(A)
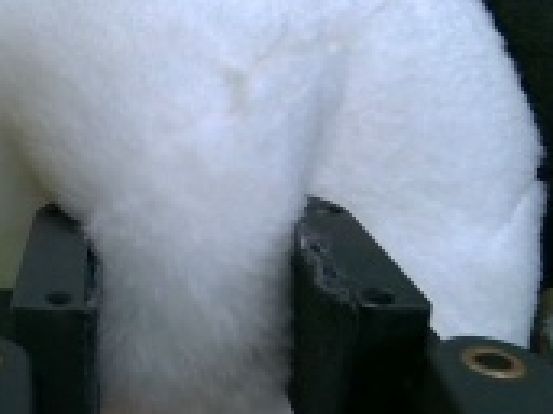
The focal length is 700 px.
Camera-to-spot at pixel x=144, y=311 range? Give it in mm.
It's about 90 millimeters away.
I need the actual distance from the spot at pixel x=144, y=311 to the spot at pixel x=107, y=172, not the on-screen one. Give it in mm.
I'd say 19 millimeters.
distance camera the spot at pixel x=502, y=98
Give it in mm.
119 millimeters from the camera.
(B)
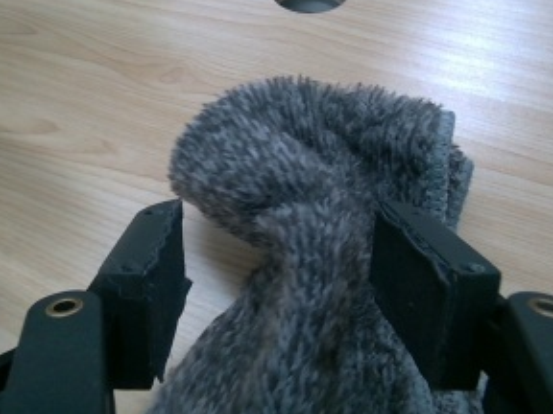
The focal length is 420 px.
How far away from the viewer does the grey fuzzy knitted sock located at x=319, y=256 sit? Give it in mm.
106 millimeters.
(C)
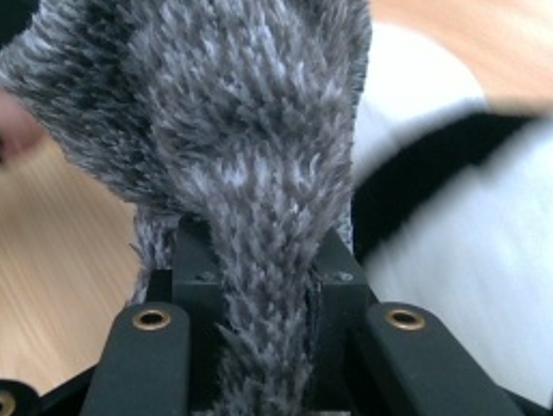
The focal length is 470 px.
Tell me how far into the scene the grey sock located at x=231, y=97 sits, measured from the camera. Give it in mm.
The camera is 74 millimeters from the grey sock located at x=231, y=97.
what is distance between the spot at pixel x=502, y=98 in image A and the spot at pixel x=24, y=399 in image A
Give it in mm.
Close to 88 millimeters.
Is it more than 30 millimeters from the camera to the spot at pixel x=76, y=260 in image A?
yes
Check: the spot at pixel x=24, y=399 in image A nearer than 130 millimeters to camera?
yes
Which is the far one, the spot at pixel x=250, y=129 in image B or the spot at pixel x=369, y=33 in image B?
My answer is the spot at pixel x=369, y=33 in image B.
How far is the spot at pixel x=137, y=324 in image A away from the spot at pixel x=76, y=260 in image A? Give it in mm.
It's about 13 millimeters.
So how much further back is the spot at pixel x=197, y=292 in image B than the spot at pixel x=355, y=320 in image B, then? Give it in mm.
Something like 58 millimeters.
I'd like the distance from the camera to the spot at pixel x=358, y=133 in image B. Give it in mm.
Close to 140 millimeters.
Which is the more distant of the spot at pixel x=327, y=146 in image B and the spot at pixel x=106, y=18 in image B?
Probably the spot at pixel x=106, y=18 in image B.
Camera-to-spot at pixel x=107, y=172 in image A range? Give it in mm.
90 millimeters or so.
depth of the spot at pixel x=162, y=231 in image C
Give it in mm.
I'd say 97 millimeters.
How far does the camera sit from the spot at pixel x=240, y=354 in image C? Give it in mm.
The camera is 74 millimeters from the spot at pixel x=240, y=354 in image C.
